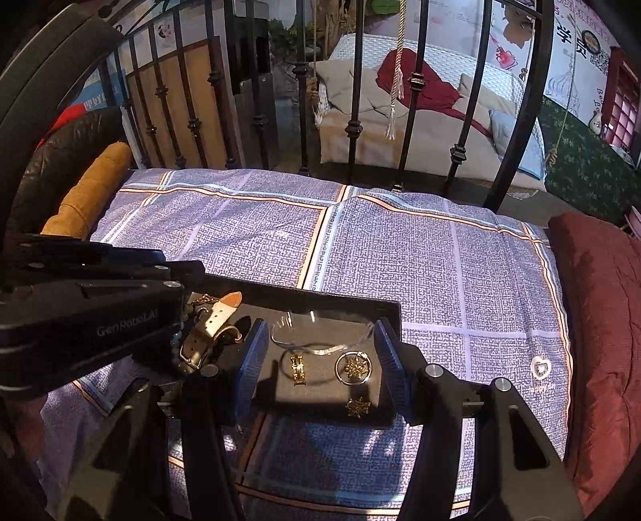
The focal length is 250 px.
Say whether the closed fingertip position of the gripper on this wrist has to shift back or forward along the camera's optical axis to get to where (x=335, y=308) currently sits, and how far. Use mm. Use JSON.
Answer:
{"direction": "forward", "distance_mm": 69}

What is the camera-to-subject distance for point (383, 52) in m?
0.997

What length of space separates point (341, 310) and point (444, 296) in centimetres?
11.2

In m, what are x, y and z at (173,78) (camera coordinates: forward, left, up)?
(0.461, 0.412, 0.507)

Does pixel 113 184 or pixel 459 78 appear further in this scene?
pixel 459 78

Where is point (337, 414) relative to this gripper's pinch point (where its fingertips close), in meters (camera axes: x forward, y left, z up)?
(0.033, -0.012, -0.083)

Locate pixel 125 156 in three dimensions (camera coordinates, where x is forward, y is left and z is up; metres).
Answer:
(0.364, 0.407, 0.215)

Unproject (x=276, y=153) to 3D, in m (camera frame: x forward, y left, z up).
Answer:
(1.312, 0.247, 0.605)

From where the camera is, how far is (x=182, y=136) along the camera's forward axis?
0.613m

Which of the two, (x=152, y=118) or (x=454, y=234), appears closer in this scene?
(x=454, y=234)

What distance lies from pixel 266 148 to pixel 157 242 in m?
0.413

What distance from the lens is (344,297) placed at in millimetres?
182

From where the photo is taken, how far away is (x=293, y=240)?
0.265 m

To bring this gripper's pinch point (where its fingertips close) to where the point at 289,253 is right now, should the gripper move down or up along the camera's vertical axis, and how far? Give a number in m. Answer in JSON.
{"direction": "up", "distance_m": 0.042}

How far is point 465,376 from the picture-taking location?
0.558ft

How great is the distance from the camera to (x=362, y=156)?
92.1 centimetres

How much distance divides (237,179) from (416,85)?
0.360m

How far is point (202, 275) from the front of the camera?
14.6 cm

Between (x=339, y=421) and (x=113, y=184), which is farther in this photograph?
(x=113, y=184)

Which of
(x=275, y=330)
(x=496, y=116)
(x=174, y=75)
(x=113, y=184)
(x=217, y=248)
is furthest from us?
(x=496, y=116)

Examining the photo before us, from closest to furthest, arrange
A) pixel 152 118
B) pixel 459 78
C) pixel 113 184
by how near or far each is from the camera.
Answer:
pixel 113 184 → pixel 152 118 → pixel 459 78

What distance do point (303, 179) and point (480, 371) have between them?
34.9 cm

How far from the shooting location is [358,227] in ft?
0.934

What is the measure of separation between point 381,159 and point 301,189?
2.306 ft

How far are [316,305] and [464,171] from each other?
0.956 metres

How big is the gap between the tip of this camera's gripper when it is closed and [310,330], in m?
0.083

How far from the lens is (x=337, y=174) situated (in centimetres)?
113.5
